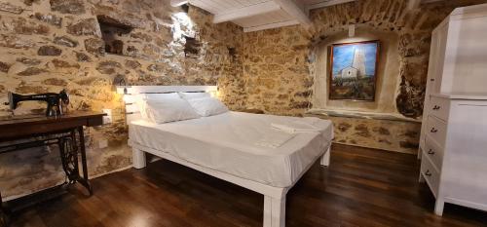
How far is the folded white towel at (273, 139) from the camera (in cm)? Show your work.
Endpoints: (259, 145), (293, 133)
True span ≈ 29.4 cm
Span in the image = √((293 - 259)² + (145 - 133)²) = 36 px
Focal length ≈ 210 px
Depth = focal length × true span / span in the image = 210 × 29.4 / 36 = 171.5 cm
